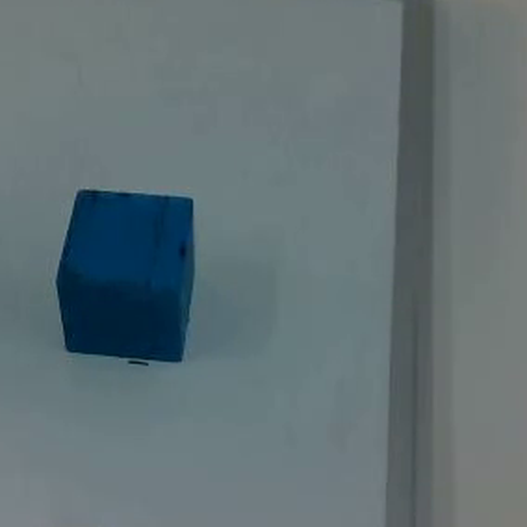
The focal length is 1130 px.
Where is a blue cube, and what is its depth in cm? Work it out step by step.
Pixel: (125, 269)
Opposite edges: (119, 358), (131, 193)
Size in pixels = √((131 - 119)² + (358 - 193)²) = 165 px
True size ≈ 6.8 cm
Depth = focal length · true size / size in pixels = 1130 · 6.8 / 165 = 46.6 cm
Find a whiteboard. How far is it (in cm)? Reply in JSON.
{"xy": [23, 88], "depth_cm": 59.1}
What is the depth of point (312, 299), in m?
0.491
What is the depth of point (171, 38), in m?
0.613
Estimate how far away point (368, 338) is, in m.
0.475
